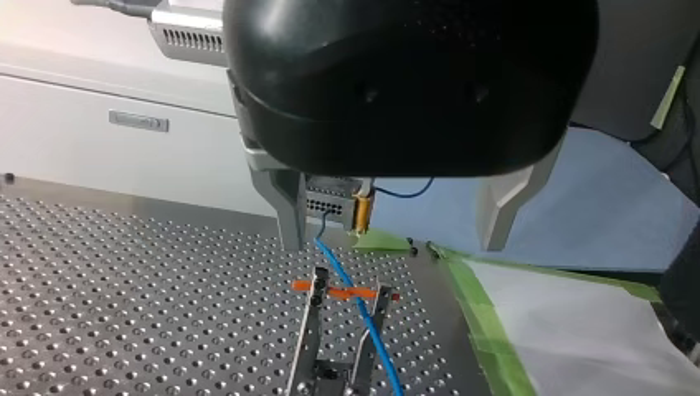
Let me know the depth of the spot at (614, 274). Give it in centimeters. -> I'd estimate 74.1 centimeters.
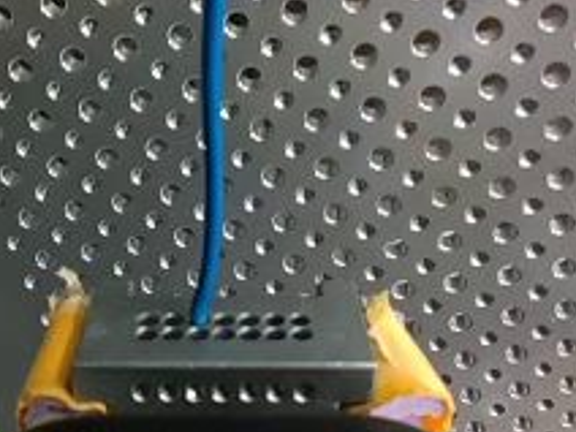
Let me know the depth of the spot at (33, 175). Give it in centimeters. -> I'd estimate 30.9 centimeters.
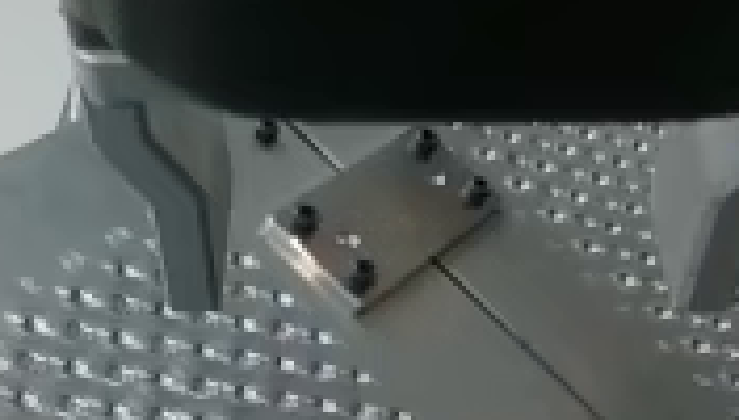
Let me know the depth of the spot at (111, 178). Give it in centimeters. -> I'd estimate 45.9 centimeters.
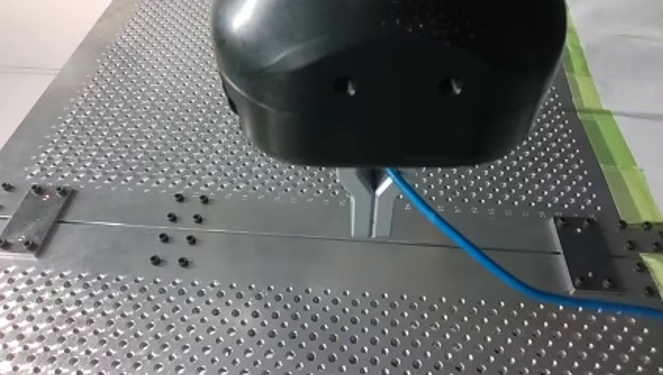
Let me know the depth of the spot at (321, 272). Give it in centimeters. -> I'd estimate 51.2 centimeters.
